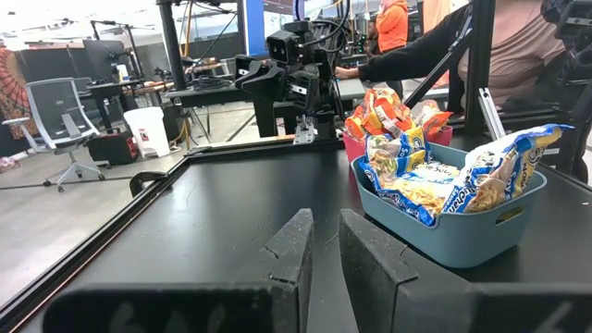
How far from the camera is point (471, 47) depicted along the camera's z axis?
2.123 feet

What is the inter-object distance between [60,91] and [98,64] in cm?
71.5

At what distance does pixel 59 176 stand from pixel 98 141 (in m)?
0.594

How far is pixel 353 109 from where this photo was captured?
111.0 cm

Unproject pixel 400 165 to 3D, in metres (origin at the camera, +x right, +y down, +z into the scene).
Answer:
(0.139, -0.006, 0.405)

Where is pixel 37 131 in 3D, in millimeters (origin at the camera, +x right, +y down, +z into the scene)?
(-3064, -439, 3477)

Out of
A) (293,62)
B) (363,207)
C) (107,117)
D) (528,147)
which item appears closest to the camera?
(528,147)

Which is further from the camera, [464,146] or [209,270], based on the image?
[464,146]

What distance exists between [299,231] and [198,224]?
43.6 cm

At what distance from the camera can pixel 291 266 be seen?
0.212ft

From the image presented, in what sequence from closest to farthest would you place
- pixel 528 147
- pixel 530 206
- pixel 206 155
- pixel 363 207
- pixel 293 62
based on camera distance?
pixel 528 147, pixel 530 206, pixel 363 207, pixel 293 62, pixel 206 155

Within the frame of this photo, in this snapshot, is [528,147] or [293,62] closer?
[528,147]

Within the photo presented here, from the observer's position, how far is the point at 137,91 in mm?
4249

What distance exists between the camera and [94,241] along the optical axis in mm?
455

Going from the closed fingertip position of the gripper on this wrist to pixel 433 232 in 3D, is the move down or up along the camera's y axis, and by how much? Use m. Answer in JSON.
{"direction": "down", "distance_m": 0.046}

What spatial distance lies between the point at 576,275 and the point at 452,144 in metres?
0.405

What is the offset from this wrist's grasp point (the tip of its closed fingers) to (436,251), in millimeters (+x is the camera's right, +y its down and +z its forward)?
(135, 68, 206)

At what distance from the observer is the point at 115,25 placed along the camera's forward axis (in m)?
4.517

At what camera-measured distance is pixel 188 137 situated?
13.295 ft

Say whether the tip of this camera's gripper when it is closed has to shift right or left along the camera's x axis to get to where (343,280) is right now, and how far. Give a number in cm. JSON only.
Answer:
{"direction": "right", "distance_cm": 3.9}

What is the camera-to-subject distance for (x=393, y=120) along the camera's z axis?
1.702ft

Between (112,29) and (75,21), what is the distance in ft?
1.697

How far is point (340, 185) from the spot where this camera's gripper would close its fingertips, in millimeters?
437

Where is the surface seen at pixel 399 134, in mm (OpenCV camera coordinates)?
(175, -60, 521)

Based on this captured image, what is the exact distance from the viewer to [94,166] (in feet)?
12.645

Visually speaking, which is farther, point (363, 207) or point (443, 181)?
point (363, 207)

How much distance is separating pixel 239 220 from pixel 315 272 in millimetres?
181
